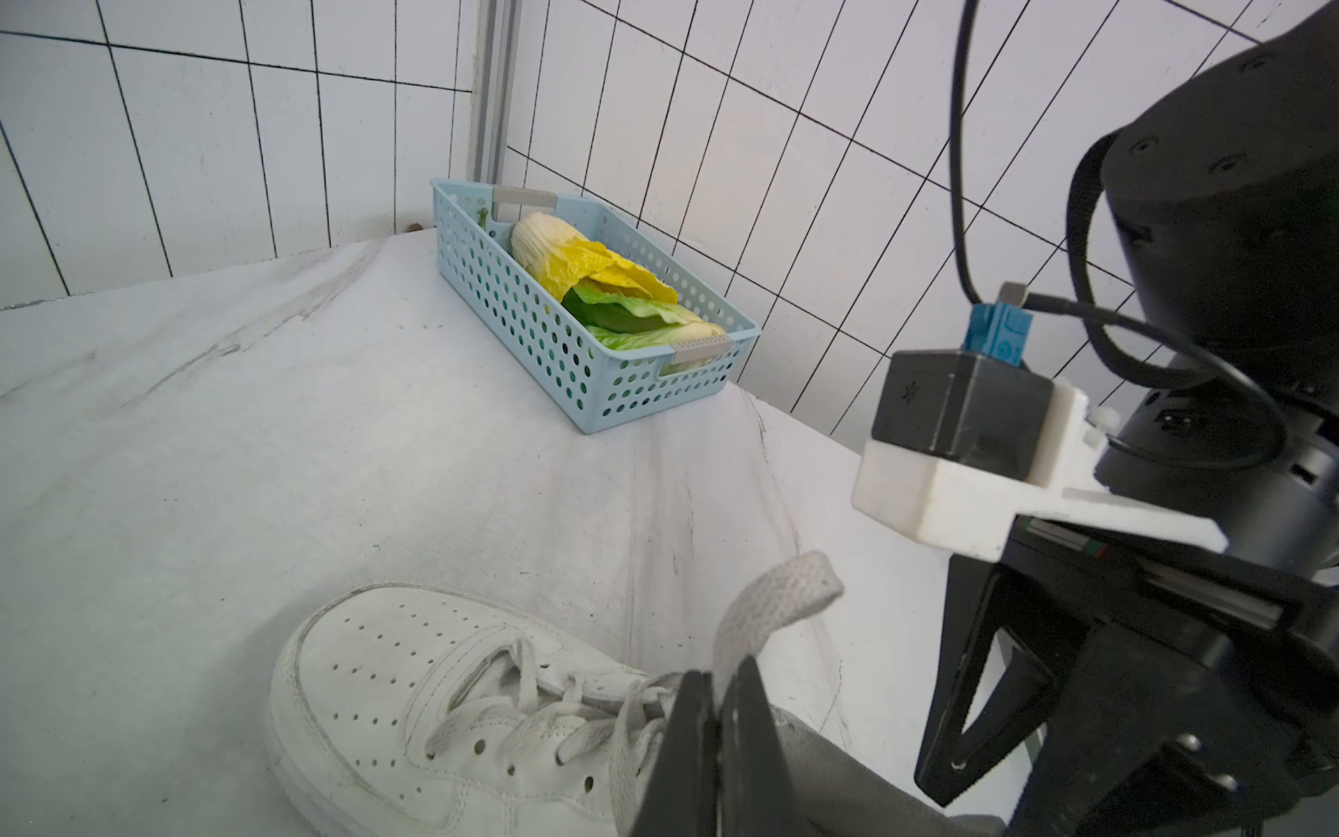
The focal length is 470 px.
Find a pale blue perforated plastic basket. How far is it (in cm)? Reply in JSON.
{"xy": [607, 388], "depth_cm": 35.4}
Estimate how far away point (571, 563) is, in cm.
29.1
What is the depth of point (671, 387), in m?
0.426
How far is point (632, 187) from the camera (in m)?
0.549
